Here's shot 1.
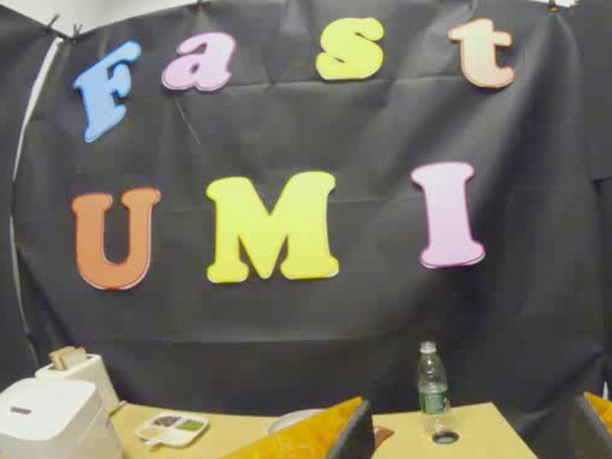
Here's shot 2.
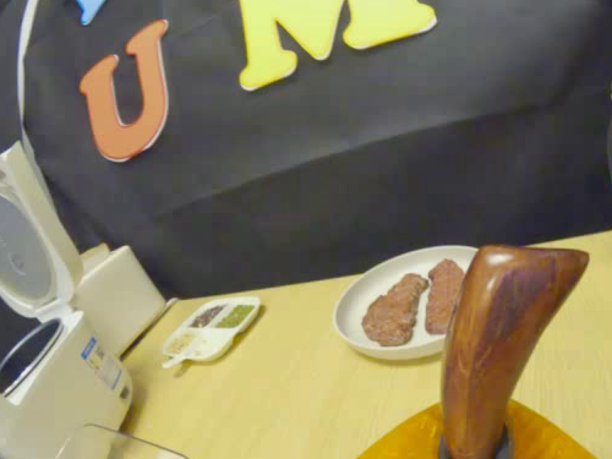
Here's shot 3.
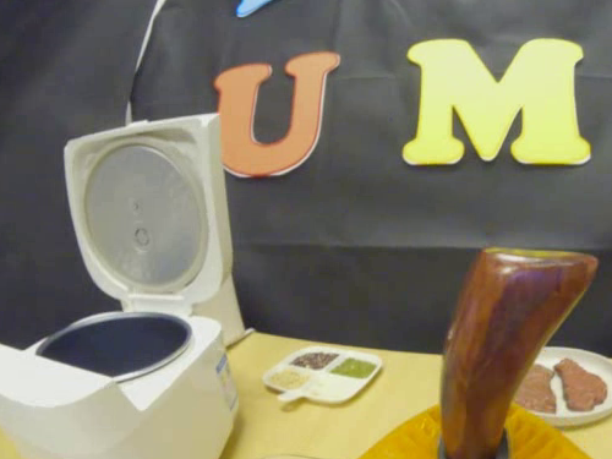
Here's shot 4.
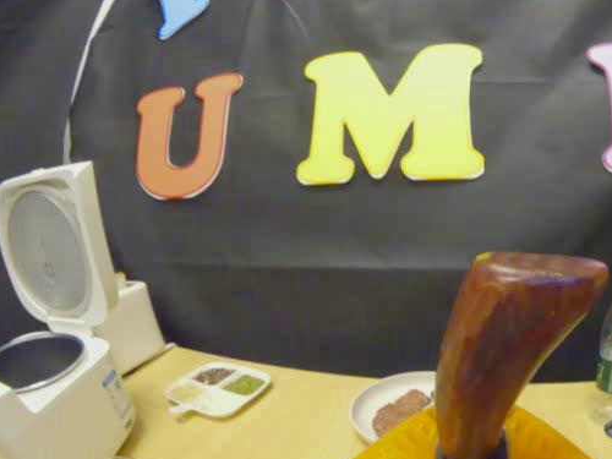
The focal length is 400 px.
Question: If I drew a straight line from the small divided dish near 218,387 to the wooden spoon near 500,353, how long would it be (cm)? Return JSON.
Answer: {"value_cm": 65.3}

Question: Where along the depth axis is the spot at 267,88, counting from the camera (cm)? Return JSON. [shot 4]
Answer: {"value_cm": 80.9}

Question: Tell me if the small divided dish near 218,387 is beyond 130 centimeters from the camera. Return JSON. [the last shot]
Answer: {"value": false}

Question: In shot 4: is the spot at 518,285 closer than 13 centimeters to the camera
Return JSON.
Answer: {"value": true}

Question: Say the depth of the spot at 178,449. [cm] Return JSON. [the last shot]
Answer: {"value_cm": 45.9}

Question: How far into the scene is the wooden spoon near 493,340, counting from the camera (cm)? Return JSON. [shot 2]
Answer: {"value_cm": 7.3}

